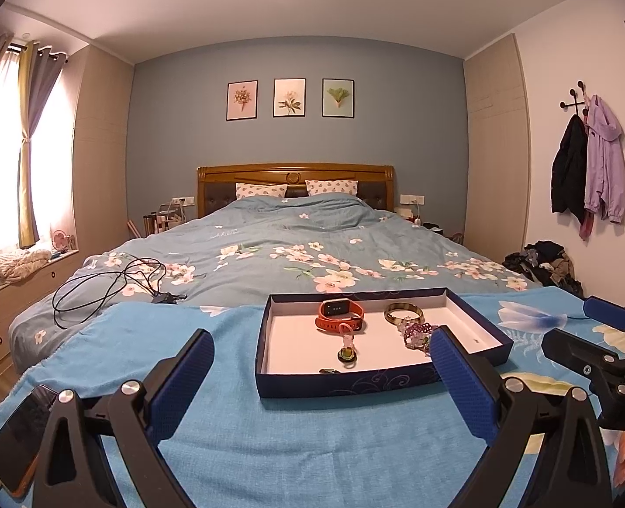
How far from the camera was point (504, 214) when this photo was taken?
187.3 cm

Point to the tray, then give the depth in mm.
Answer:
(345,385), 235 mm

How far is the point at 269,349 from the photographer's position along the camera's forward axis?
31.7 centimetres

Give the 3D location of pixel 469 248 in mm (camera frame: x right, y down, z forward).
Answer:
(1632, -59, 2463)

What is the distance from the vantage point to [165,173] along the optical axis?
233.8 cm

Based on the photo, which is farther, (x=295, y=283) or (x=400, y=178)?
(x=400, y=178)

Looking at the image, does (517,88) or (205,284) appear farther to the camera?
(517,88)

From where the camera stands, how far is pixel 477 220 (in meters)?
2.298

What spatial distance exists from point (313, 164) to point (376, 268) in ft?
5.420

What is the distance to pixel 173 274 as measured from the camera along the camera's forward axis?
0.854 m

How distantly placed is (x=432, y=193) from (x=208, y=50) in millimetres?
2739

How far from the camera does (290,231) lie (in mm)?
1288

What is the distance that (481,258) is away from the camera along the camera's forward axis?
3.338 feet

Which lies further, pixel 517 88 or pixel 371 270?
pixel 517 88

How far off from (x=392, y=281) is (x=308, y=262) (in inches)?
9.98

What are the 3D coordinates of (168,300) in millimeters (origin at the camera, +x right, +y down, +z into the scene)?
(-376, 120, 625)

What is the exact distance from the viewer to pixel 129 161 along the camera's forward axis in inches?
89.72

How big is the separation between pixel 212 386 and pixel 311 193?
2081 millimetres
